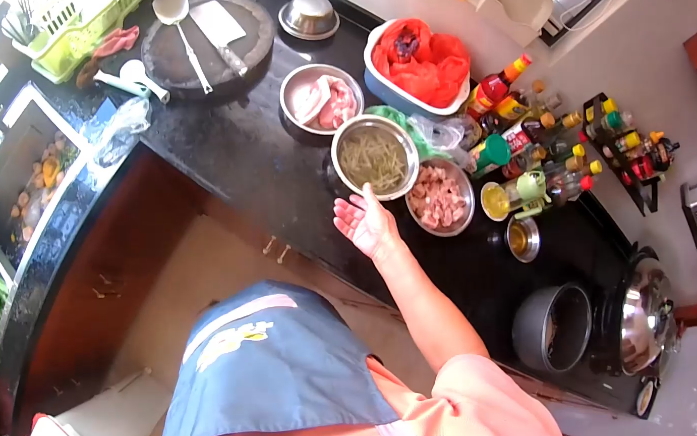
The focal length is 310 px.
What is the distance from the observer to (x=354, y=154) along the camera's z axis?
66.2 centimetres

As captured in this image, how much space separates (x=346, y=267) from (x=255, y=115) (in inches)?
15.59

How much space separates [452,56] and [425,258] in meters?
0.503

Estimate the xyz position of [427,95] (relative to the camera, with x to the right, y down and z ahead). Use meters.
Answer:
(0.180, -0.274, 0.648)

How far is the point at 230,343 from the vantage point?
13.05 inches

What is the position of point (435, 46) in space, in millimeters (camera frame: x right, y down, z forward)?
(231, -442, 696)

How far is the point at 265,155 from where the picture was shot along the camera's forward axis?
0.626 metres

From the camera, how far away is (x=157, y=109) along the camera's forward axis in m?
0.595

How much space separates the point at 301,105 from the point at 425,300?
48.5 cm

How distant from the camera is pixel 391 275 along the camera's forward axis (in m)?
0.498

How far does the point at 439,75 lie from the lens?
25.70 inches

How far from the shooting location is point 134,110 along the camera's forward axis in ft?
1.816

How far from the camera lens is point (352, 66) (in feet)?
2.738

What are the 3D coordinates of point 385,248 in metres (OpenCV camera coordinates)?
(0.060, 0.051, 0.504)

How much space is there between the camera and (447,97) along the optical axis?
66.4 centimetres

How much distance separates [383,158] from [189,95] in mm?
478

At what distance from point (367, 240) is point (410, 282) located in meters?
0.109
